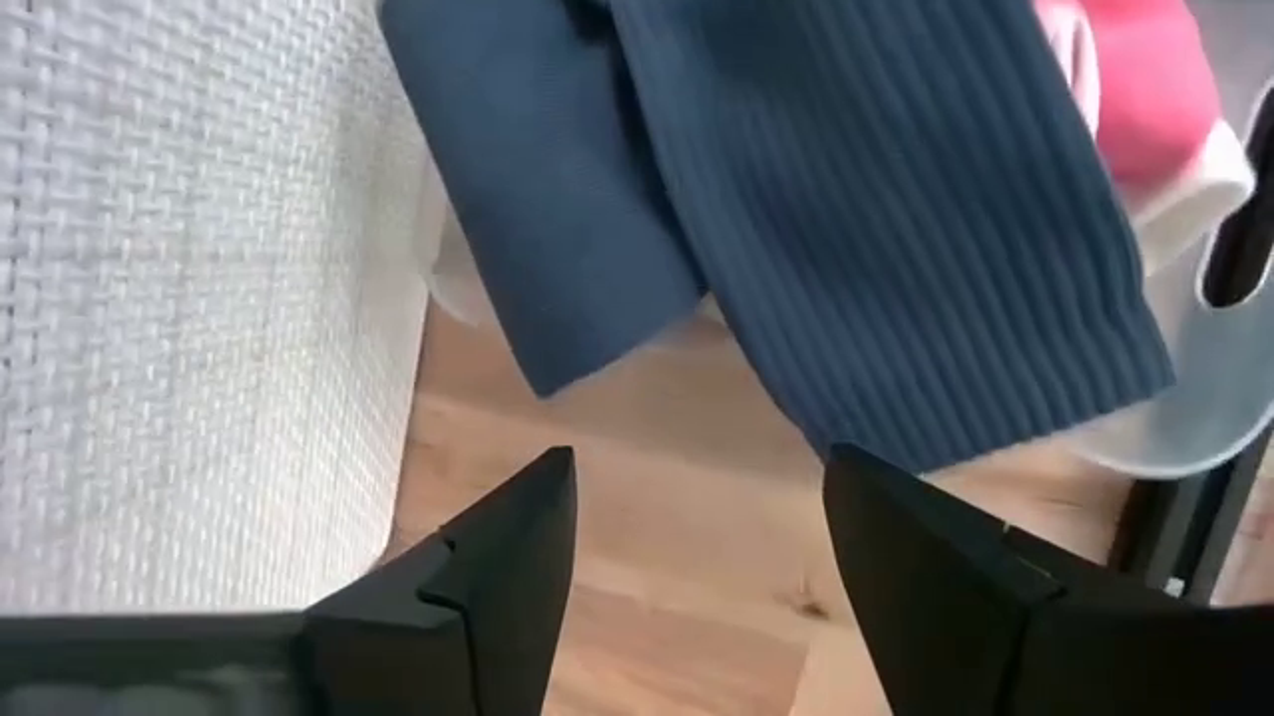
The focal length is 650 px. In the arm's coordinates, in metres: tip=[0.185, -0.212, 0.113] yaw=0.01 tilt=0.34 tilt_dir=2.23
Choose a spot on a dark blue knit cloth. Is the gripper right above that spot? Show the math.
Dark blue knit cloth: at (817, 158)
Where the gripper would land: (753, 376)
Gap right in the image ≈ 0.017 m
Gap up in the image ≈ 0.053 m
Image right, in the arm's axes = (cos(yaw), sin(yaw)) = (cos(0.01), sin(0.01)) = (1.000, 0.010)
Image up, in the arm's axes = (-sin(yaw), cos(yaw)) = (-0.010, 1.000)
Move = gap right × image right + gap up × image up = 0.017 × (1.000, 0.010) + 0.053 × (-0.010, 1.000) = (0.016, 0.053) m
New position = tip + move = (0.185, -0.212) + (0.016, 0.053) = (0.201, -0.159) m
Length of the move = √(0.016² + 0.053²) = 0.055 m
Lined up (within 0.02 m)? 0.055 ≥ 0.02, so no
